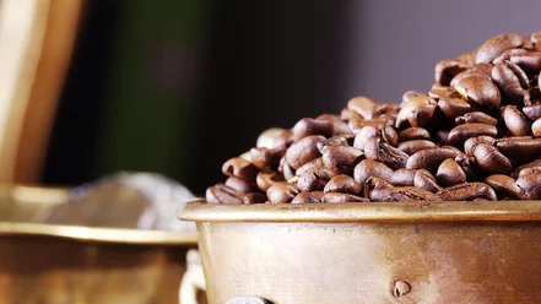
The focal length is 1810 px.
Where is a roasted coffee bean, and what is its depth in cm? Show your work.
Position in the image: (468, 193)
Opposite edges: (437, 194), (493, 191)
Apparent size = sqrt((493 - 437)^2 + (194 - 191)^2) = 56 px
True size ≈ 1.2 cm
Distance = focal length * true size / apparent size = 1810 * 1.2 / 56 = 38.8 cm
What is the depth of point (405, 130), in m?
0.400
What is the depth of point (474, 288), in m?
0.369
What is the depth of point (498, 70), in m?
0.401
